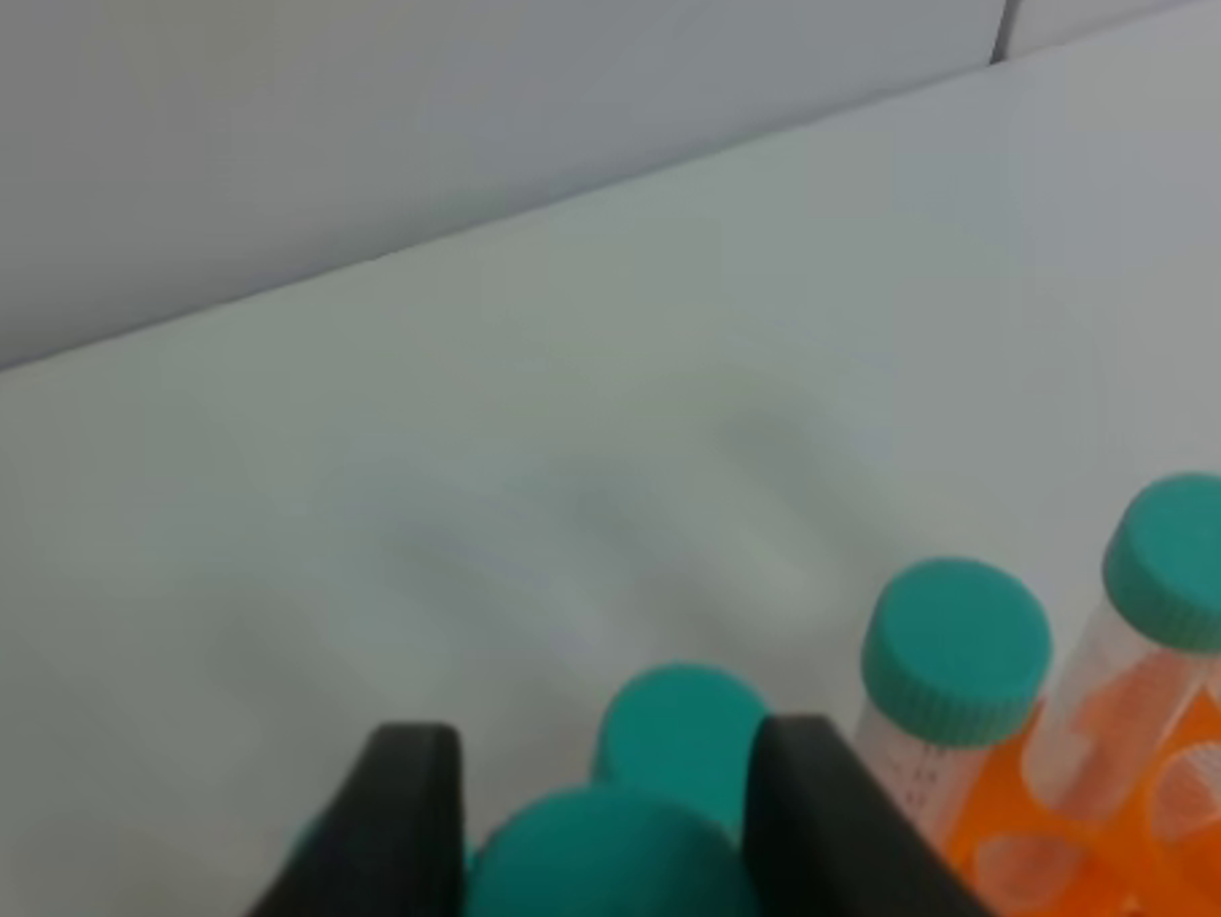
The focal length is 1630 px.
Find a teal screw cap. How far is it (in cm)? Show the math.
Location: (958, 635)
Opposite edges: (921, 738), (989, 569)
Size in the image = sqrt((989 - 921)^2 + (738 - 569)^2) = 182 px
True size ≈ 1.8 cm
Distance = focal length * true size / size in the image = 1630 * 1.8 / 182 = 16.1 cm
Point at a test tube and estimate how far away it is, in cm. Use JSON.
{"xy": [1203, 555], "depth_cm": 16.9}
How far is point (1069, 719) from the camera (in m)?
0.20
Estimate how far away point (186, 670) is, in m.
0.26
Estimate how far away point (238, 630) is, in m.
0.26
